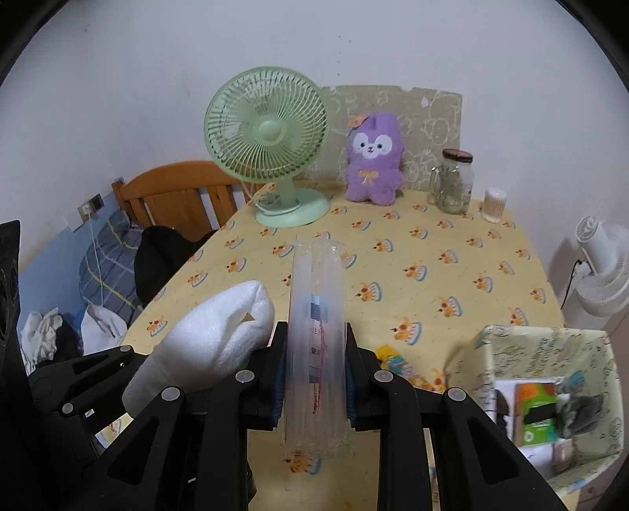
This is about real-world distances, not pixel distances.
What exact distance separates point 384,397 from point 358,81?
624 mm

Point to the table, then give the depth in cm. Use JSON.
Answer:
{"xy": [491, 275], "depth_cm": 31.9}

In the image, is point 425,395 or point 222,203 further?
point 222,203

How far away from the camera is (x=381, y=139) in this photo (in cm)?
46.6

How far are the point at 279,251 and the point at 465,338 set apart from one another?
1.088 ft

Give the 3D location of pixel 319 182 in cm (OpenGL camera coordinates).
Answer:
(1.9, 24.0, -64.6)

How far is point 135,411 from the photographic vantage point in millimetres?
68

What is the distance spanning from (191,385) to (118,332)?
862 mm

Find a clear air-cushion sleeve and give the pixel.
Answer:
[317, 315]

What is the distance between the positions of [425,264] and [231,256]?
0.342 metres

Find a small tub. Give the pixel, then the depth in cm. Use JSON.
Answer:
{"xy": [494, 204], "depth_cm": 41.3}

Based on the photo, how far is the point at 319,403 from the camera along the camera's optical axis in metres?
0.079

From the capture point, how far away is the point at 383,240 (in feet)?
1.386

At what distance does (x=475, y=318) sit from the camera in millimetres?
267

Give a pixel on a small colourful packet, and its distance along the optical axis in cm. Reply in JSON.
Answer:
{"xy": [389, 354], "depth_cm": 23.0}

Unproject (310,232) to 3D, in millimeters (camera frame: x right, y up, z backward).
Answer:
(-4, 72, -471)

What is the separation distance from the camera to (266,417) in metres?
0.064

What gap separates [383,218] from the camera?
18.99 inches

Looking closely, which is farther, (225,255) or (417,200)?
(417,200)

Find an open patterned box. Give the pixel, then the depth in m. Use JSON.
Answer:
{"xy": [491, 354], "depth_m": 0.134}

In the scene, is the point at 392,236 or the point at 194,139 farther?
the point at 194,139

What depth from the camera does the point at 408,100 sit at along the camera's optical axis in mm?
437
